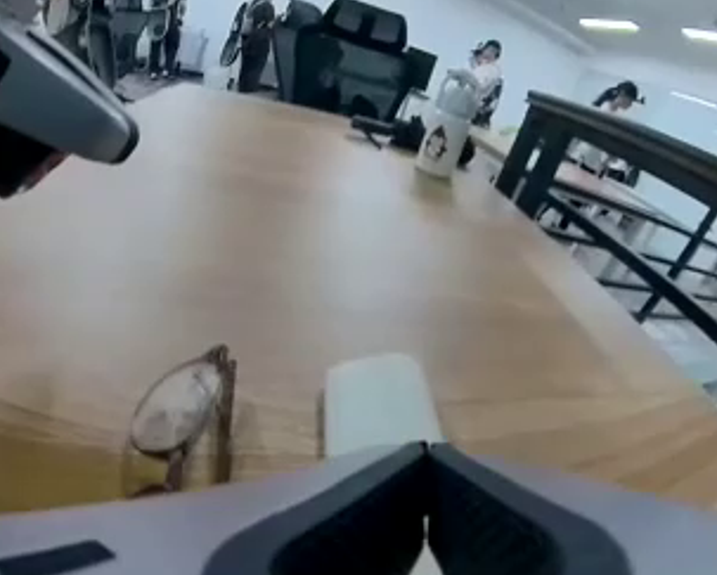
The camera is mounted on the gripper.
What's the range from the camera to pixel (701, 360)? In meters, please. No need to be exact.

approx. 1.86 m

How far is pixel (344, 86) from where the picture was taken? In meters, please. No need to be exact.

approx. 1.36 m

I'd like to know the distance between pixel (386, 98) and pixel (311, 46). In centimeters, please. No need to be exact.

approx. 38 cm

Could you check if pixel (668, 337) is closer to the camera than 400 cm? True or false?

true

